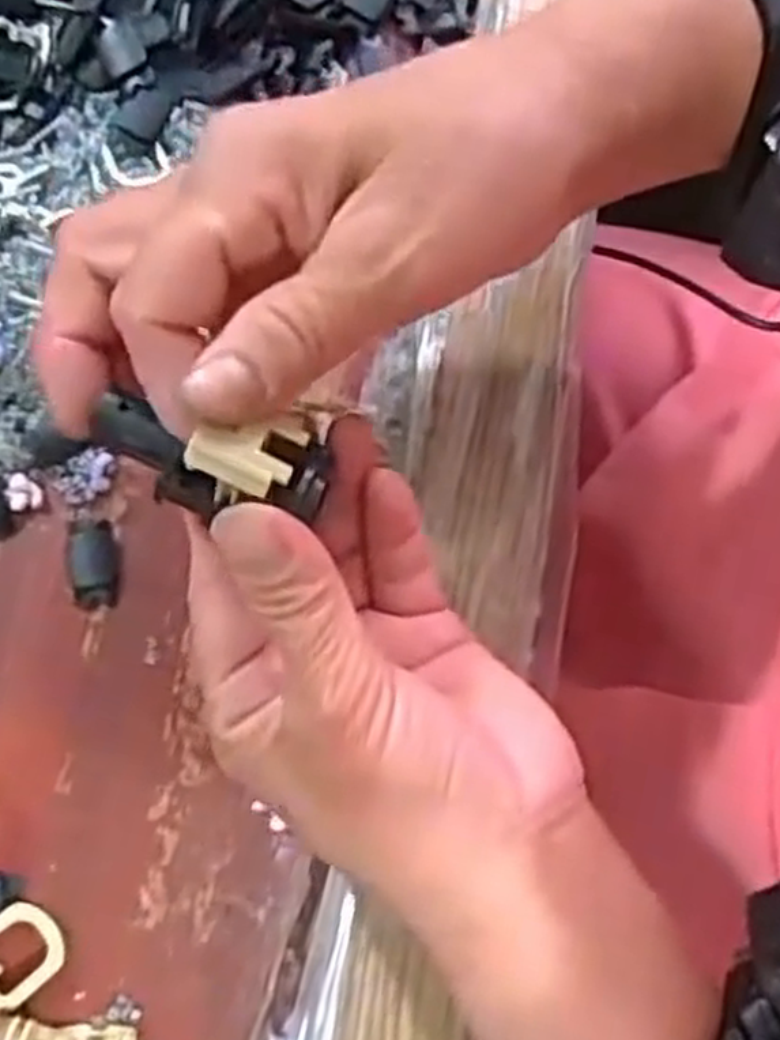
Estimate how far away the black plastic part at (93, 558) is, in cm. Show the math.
Edges: (92, 517), (92, 609)
True size ≈ 2.7 cm
Size in the image = 609 - 517 = 92 px
Focal length ≈ 1060 px
Depth = focal length · true size / size in the image = 1060 · 2.7 / 92 = 31.1 cm
